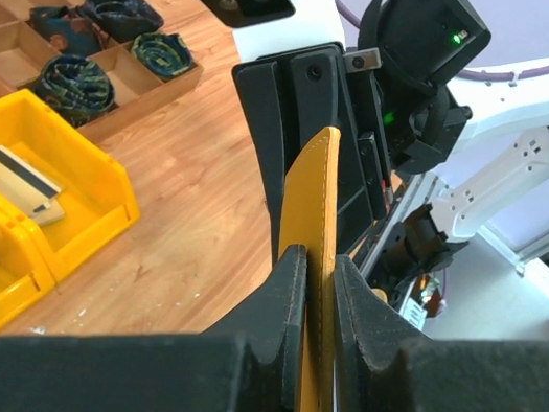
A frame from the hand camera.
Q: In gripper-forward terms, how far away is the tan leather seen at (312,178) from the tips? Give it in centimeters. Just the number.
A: 1.8
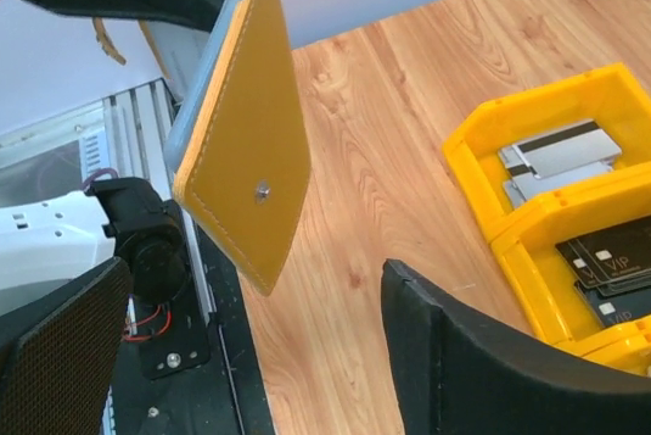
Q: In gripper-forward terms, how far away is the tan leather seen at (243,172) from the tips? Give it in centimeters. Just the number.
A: 2.0
